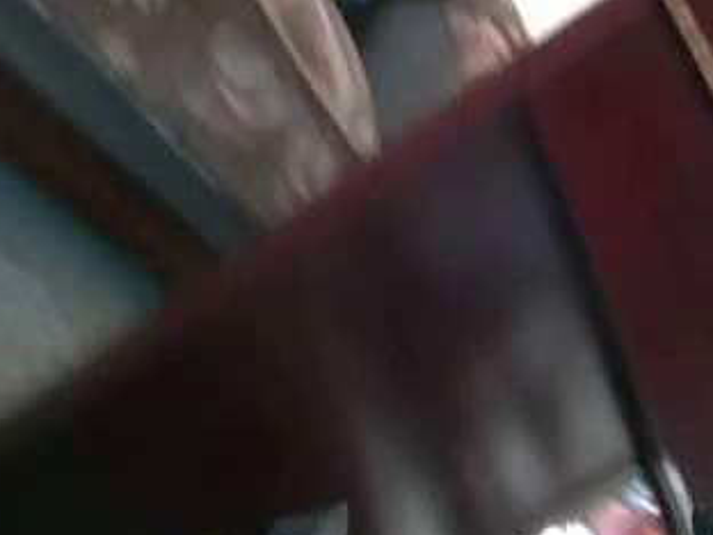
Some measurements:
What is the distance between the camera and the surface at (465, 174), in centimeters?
The surface at (465, 174) sits about 60.1 cm away.
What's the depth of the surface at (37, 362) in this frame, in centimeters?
Looks like 100.6 cm.
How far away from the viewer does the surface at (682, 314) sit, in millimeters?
It's roughly 488 mm from the lens.
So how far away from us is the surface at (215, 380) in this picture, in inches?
Roughly 25.7 in from the viewpoint.
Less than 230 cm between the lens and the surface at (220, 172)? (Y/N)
Y
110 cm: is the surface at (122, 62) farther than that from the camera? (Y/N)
N
